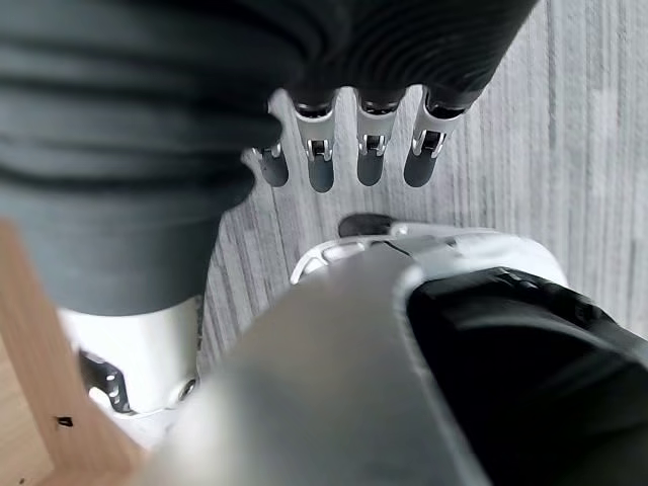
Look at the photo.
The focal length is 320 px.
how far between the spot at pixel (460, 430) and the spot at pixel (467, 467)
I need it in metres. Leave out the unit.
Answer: 0.013
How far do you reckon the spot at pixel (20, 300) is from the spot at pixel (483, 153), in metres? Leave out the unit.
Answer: 0.868
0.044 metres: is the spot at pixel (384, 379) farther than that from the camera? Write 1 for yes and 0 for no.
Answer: 1
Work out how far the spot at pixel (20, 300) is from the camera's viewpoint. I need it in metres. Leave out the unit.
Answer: 0.604
